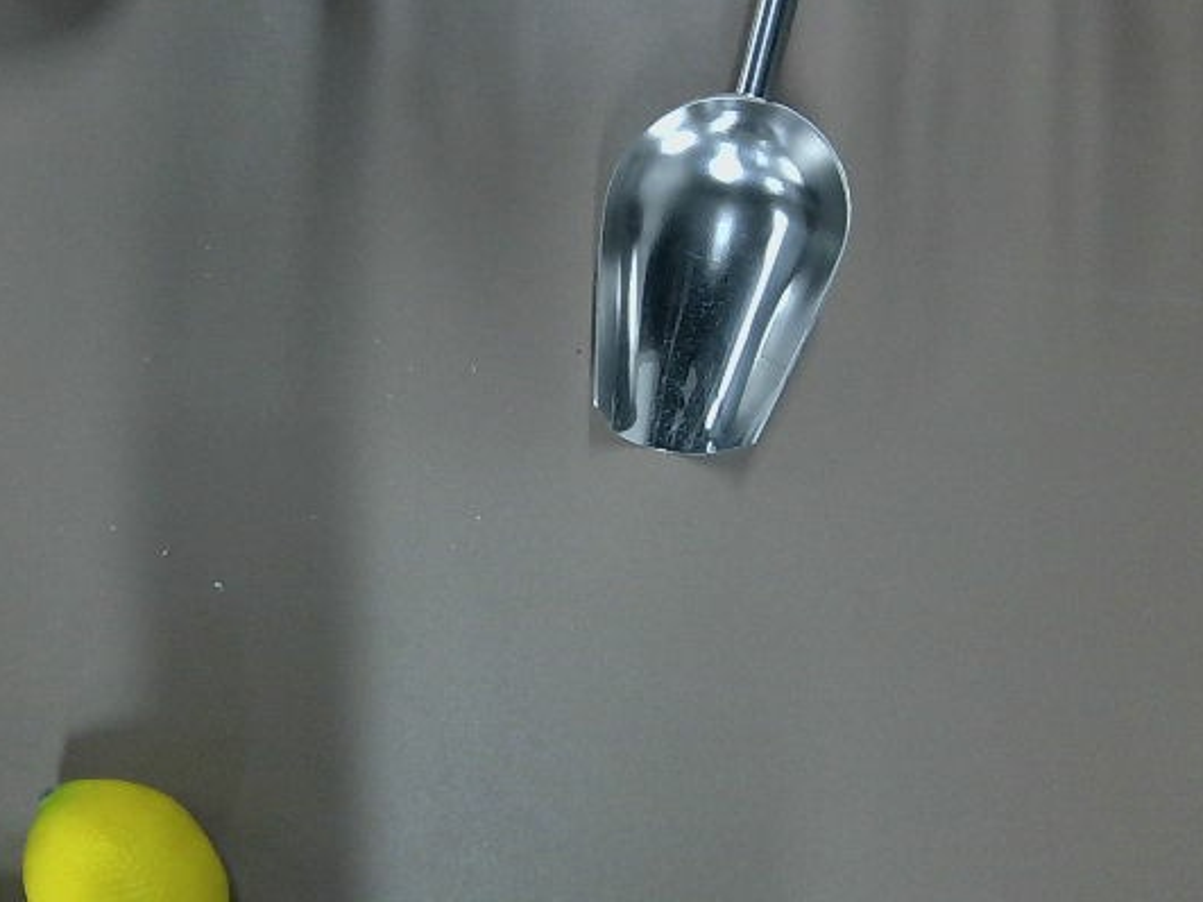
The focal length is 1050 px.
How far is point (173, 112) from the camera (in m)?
0.451
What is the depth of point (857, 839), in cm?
44.7
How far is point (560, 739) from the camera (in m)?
0.446
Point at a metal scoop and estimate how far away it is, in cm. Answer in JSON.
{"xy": [728, 205], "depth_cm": 42.0}
